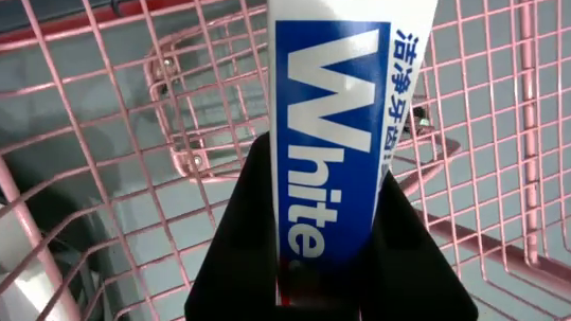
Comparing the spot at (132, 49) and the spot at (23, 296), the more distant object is the spot at (132, 49).
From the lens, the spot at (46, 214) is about 73.5 cm away.
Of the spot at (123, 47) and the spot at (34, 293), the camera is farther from the spot at (123, 47).
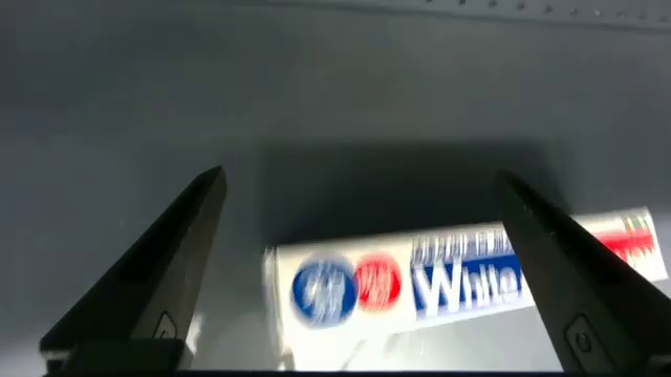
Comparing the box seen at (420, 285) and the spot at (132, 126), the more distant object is the spot at (132, 126).
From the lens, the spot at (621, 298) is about 7.1 cm away.
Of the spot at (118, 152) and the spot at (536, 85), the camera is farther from the spot at (536, 85).
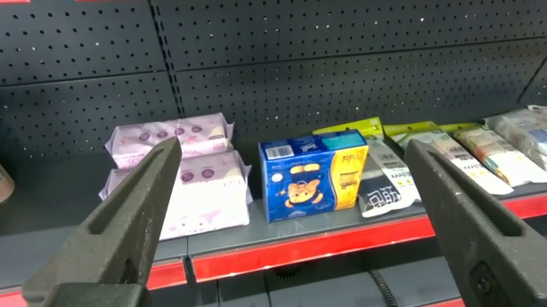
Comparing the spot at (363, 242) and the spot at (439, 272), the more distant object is the spot at (439, 272).
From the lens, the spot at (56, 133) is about 59.2 cm away.
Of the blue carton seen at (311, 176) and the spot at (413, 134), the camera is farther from the spot at (413, 134).
